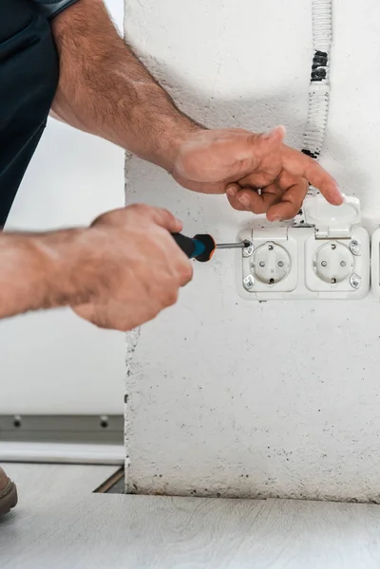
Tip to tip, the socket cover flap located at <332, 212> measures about 0.064 meters.
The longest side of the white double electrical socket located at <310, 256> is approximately 0.165 meters.
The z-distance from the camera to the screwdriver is 1.111 meters.
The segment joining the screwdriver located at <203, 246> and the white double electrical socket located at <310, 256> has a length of 0.159 meters.
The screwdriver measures 0.030 meters across.
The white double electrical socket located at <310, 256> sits 1.210 meters from the camera.
